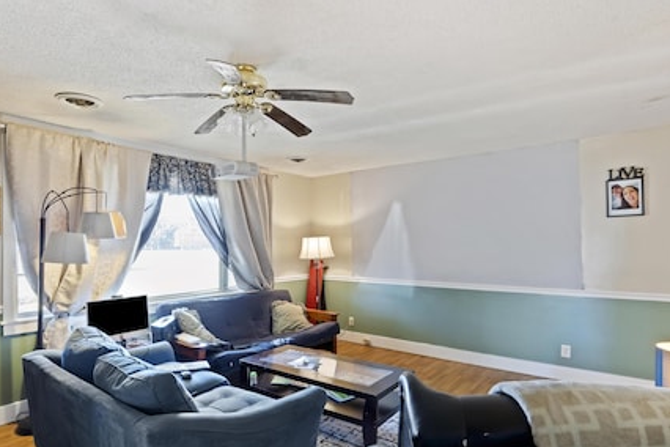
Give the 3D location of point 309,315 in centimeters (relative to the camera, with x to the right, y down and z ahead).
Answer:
(-33, 108, 463)

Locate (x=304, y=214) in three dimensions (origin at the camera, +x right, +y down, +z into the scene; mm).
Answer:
(-480, -97, 5872)

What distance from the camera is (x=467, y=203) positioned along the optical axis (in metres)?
4.75

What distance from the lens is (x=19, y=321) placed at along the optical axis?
277 cm

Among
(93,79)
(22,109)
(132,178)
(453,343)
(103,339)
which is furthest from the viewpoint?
(453,343)

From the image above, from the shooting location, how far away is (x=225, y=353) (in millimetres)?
3291

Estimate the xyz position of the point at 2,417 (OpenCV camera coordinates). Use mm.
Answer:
(-2457, 1434, 2607)

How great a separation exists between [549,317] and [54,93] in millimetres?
4619

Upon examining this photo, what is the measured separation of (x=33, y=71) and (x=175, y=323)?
2209 mm

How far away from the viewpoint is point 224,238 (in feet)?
15.0

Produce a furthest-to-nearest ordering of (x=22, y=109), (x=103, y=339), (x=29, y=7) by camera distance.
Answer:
(x=22, y=109) > (x=103, y=339) > (x=29, y=7)

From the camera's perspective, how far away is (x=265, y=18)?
72.1 inches

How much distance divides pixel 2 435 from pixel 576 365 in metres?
4.85

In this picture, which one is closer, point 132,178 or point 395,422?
point 395,422

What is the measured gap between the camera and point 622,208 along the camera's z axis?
13.0 feet

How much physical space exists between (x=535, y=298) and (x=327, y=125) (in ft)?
8.97

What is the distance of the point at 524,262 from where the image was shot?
14.5 feet

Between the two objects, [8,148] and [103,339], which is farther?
[8,148]

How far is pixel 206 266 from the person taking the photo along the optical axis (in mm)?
4535

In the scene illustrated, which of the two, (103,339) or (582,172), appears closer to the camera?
(103,339)

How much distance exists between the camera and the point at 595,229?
161 inches

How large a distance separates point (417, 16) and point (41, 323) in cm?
312

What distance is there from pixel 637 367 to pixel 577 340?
463mm
